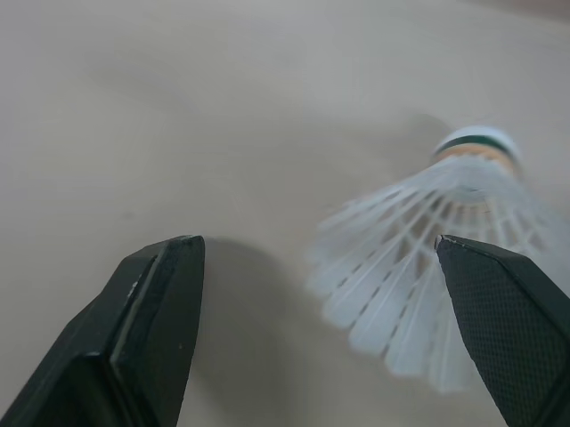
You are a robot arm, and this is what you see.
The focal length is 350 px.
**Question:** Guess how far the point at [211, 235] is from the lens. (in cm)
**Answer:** I'd estimate 10.6 centimetres.

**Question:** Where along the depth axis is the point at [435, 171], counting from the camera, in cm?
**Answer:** It's about 12.4 centimetres away.

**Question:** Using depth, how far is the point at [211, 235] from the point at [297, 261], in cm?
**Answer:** The distance is about 2.7 centimetres.

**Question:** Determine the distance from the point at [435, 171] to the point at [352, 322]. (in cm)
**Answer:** It's about 6.3 centimetres.

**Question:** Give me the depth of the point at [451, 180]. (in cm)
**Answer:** Maybe 12.1 centimetres.

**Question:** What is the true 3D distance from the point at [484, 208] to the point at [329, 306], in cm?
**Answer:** Approximately 6.5 centimetres.

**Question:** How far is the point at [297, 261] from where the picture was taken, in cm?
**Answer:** 10.7 centimetres or so.

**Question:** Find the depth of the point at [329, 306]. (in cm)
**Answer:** Roughly 10.1 centimetres.

